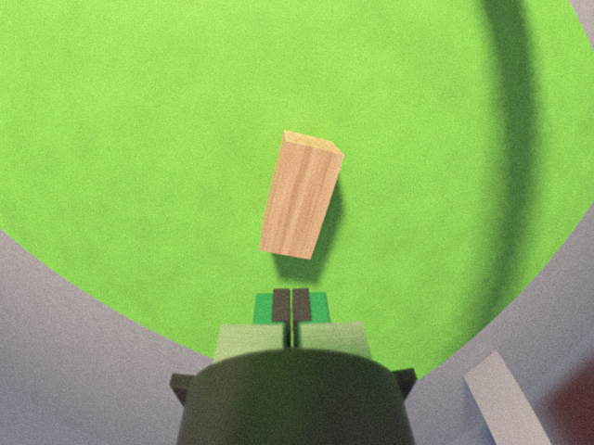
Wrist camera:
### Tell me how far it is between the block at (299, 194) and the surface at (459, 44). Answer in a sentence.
It comes to 0.226 metres.

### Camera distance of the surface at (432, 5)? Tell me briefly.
0.203 metres, roughly.

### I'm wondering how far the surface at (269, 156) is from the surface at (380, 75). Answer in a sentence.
My estimate is 0.130 metres.

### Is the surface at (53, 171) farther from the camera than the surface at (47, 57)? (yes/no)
Yes

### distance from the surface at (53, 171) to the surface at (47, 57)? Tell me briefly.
Just about 0.132 metres.

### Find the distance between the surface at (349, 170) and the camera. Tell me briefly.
0.279 metres, roughly.

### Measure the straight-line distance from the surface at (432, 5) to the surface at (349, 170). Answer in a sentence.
My estimate is 0.193 metres.

